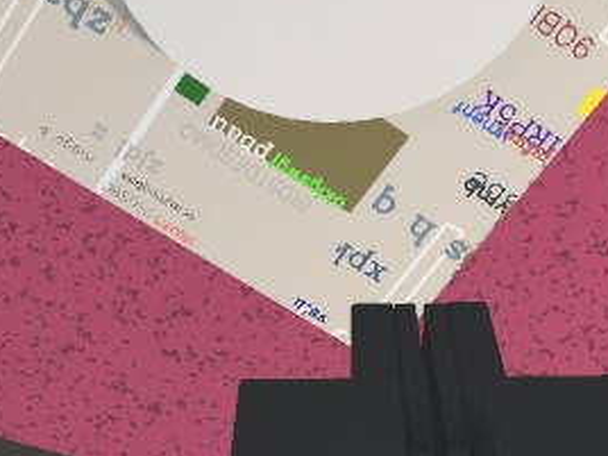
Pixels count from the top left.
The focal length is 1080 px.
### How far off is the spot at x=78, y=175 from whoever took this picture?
approx. 21.9 centimeters

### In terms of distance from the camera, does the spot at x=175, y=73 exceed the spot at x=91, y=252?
nope

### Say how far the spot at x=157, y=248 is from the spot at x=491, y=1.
approx. 9.3 centimeters

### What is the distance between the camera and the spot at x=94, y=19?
approx. 20.5 centimeters

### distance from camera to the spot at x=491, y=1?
approx. 19.8 centimeters

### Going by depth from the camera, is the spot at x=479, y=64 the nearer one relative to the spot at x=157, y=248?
yep

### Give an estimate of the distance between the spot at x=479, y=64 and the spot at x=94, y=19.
approx. 7.4 centimeters

